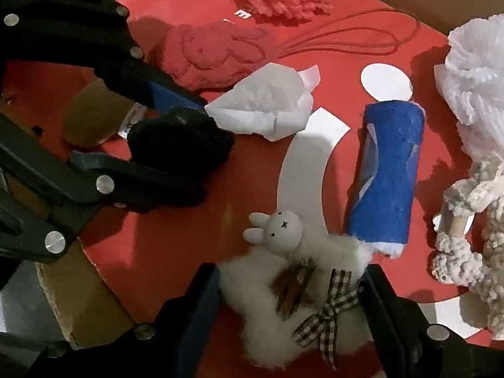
How wide must the gripper open to fit around the blue roll at (379, 218)?
It's about 2.5 cm across.
Along the viewing direction, how far away is the blue roll at (379, 218)?
The depth is 12.1 cm.
What's the depth to the white fluffy sheep toy at (280, 237)?
Depth: 11.3 cm.
Based on this photo, what's the distance between the white fluffy sheep toy at (280, 237) and the blue roll at (379, 218)?
Best guess: 4.0 cm.
